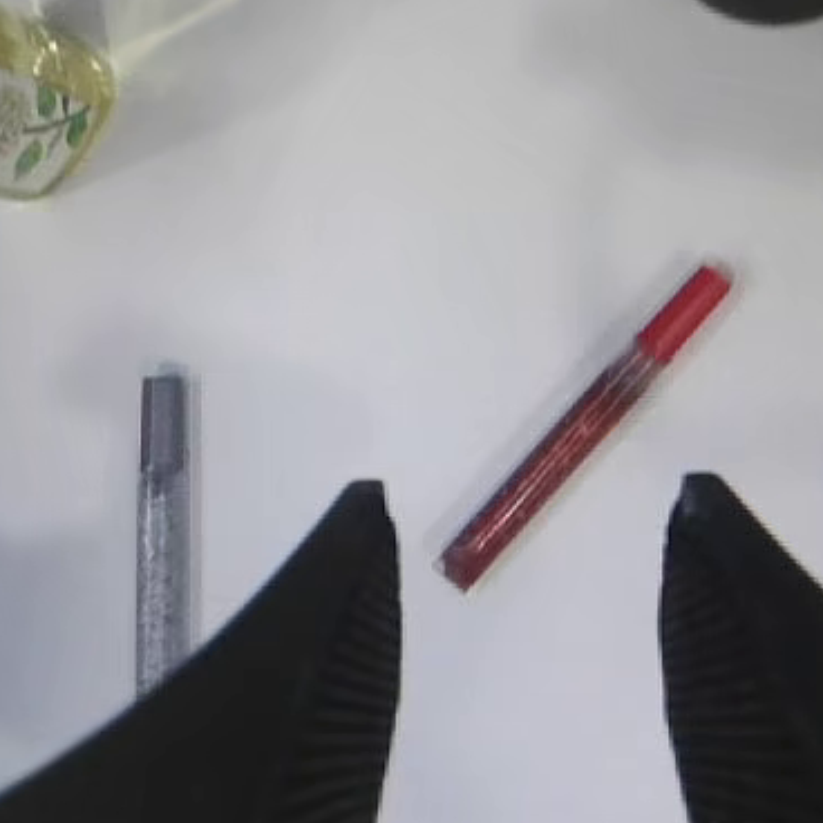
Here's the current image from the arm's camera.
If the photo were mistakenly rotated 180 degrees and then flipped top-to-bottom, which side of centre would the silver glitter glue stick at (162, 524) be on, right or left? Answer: right
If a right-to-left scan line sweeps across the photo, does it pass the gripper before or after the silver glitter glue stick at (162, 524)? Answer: before
